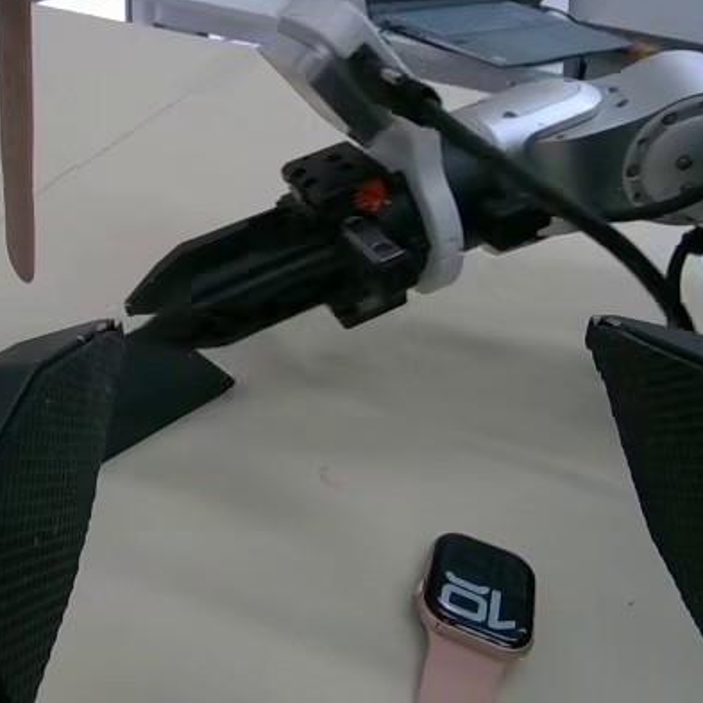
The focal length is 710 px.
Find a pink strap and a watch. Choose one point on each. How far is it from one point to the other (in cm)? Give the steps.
Pink strap: at (458, 675), depth ≈ 20.9 cm
Watch: at (478, 587), depth ≈ 22.3 cm
Gap in the image plane ≈ 2.2 cm
Depth gap = 22.3 - 20.9 = 1.4 cm
Distance = √(gap in the image plane² + depth gap²) = √(2.2² + 1.4²) = 2.6 cm
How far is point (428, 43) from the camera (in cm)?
86.5
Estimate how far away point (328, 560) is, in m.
0.238
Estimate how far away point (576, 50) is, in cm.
89.9
